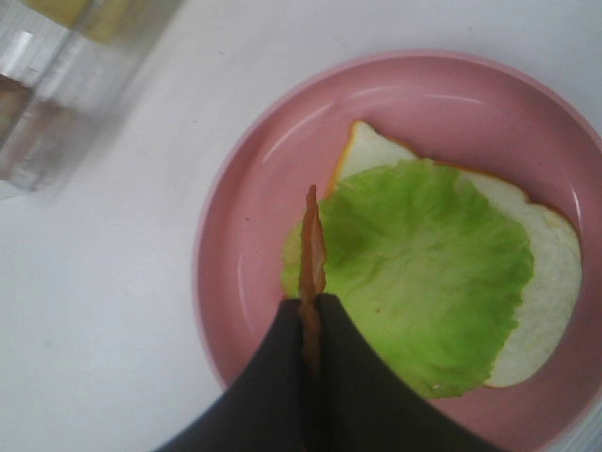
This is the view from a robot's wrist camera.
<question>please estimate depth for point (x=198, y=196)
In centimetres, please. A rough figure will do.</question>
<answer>26 centimetres</answer>
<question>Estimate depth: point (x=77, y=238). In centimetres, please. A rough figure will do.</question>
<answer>26 centimetres</answer>
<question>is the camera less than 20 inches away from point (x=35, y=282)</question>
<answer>Yep</answer>
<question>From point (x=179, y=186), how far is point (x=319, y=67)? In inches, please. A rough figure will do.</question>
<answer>4 inches</answer>
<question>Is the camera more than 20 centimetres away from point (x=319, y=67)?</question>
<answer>Yep</answer>
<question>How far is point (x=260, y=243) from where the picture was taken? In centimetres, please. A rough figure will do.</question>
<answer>25 centimetres</answer>
